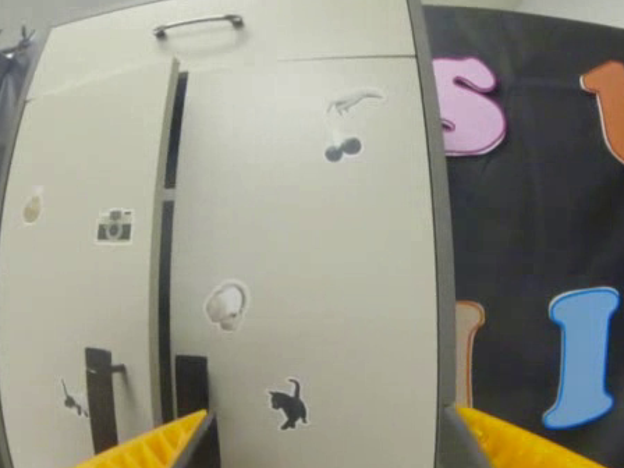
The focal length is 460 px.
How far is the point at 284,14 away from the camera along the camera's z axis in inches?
19.88

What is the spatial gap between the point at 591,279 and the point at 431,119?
21.01 inches

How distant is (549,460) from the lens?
9.9 centimetres

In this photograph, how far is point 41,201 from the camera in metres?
0.445

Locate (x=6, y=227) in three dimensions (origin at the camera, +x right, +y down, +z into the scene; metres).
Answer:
(-0.371, -0.007, 0.451)

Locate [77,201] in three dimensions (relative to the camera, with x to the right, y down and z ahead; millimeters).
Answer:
(-252, -39, 432)

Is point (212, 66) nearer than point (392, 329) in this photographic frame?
No

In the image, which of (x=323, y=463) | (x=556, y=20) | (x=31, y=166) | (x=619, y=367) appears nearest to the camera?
(x=323, y=463)

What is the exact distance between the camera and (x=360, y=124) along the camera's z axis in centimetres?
45.1

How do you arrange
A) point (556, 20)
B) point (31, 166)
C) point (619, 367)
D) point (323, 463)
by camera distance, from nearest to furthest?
point (323, 463) < point (31, 166) < point (619, 367) < point (556, 20)

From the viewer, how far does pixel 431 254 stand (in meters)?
0.416

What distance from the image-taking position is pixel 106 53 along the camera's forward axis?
51.8cm

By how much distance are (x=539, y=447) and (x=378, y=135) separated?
38.8cm

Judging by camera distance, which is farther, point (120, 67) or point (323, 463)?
point (120, 67)

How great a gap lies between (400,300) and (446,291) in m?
0.045

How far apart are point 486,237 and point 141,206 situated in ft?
1.939

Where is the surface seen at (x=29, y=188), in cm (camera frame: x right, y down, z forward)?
(-33.6, -6.0, 45.3)

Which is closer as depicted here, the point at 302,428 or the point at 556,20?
the point at 302,428

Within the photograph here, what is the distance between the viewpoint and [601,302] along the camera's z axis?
0.705m

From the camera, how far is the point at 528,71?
78.5 cm

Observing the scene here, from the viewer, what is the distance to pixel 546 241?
737mm

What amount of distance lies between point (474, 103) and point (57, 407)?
2.829ft

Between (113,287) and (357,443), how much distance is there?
0.293 m
